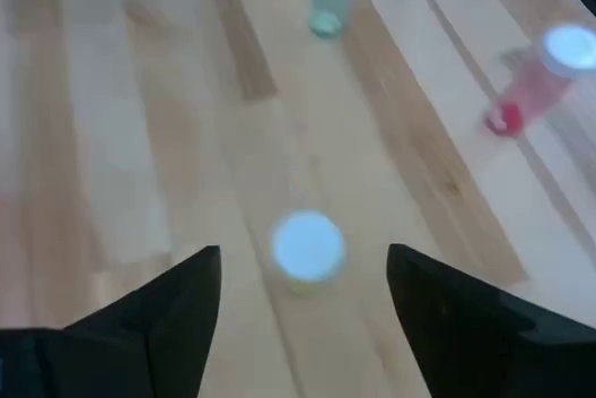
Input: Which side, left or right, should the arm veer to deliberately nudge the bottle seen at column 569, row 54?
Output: Right
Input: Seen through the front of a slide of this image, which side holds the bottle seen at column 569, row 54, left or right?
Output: Right
